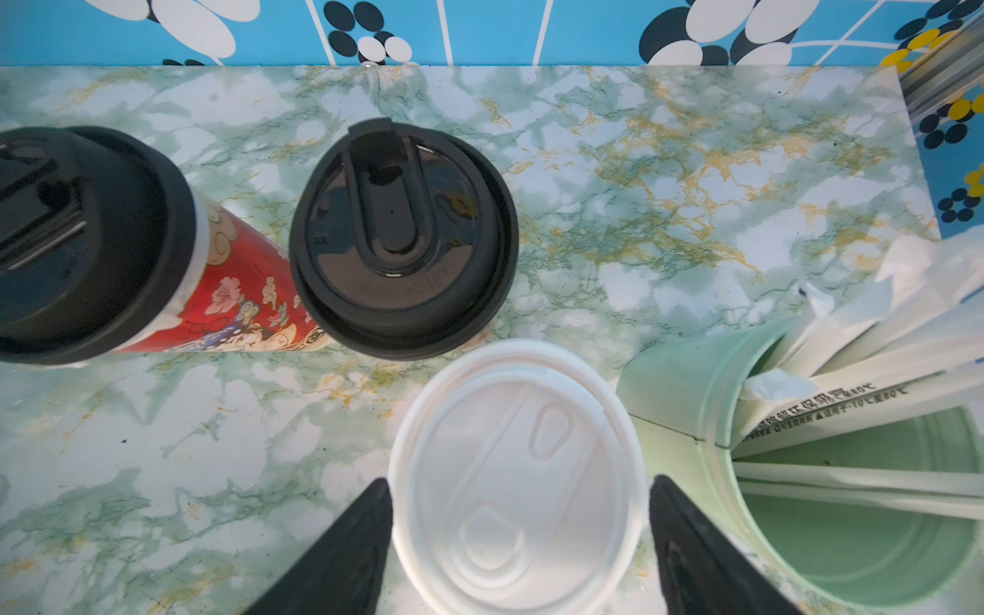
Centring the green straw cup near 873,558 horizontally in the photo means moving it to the left.
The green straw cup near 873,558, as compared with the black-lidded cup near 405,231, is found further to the right in the image.
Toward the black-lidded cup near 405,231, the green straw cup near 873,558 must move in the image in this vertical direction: up.
